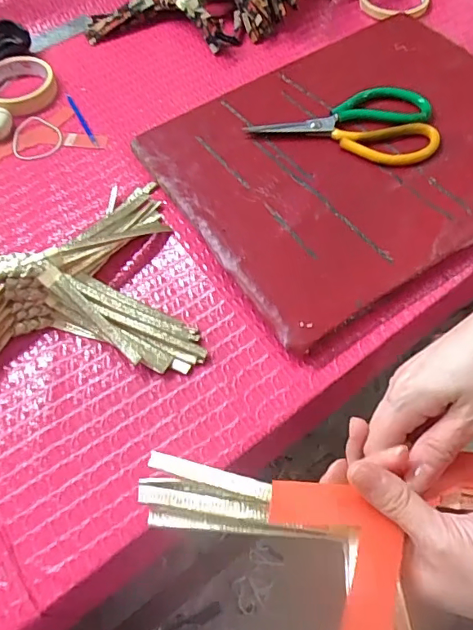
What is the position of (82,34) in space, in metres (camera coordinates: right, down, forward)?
(-0.212, -0.385, 0.684)

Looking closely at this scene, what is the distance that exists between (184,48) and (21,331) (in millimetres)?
442

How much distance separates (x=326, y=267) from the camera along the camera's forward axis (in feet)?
1.455

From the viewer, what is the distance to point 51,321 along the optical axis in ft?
1.455

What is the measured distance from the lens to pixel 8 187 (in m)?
0.539

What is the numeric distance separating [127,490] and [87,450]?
0.047 m

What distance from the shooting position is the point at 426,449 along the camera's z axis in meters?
0.254

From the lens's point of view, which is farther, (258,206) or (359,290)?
(258,206)

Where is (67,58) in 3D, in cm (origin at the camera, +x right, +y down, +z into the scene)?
(-22.0, -33.4, 64.8)

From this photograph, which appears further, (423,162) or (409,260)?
(423,162)

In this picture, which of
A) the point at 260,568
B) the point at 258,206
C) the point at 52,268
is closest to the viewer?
the point at 52,268

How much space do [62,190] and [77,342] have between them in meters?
0.189

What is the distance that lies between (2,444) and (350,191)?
15.12 inches

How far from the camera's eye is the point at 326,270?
1.449ft

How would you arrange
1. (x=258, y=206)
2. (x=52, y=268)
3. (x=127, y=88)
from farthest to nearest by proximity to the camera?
(x=127, y=88) > (x=258, y=206) > (x=52, y=268)

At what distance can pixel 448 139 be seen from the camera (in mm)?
525

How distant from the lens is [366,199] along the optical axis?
48.1 cm

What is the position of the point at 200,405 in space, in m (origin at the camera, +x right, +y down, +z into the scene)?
(-0.030, 0.074, 0.406)

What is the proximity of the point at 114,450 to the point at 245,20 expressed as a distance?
56.7 centimetres

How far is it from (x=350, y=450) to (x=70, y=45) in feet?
2.152

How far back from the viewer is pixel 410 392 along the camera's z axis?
0.845 feet

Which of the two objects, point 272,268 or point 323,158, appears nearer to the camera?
point 272,268

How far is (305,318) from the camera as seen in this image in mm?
417
